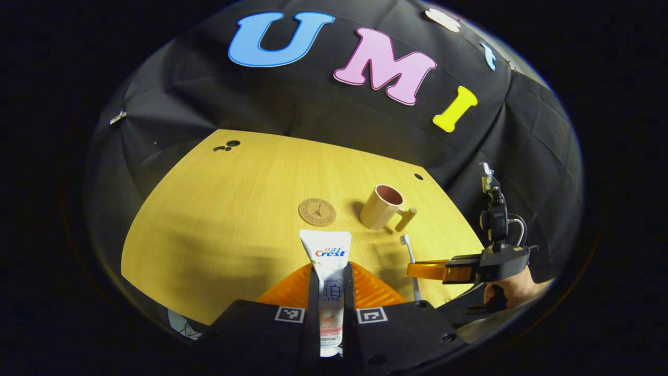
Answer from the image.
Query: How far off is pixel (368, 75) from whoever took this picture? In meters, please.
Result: 0.450 m
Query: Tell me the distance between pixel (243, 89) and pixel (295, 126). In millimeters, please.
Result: 283 mm
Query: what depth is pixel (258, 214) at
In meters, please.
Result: 0.346 m
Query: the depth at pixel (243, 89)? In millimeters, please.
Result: 425 mm
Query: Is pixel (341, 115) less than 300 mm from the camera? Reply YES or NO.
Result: NO
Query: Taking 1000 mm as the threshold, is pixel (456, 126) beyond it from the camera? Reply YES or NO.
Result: NO
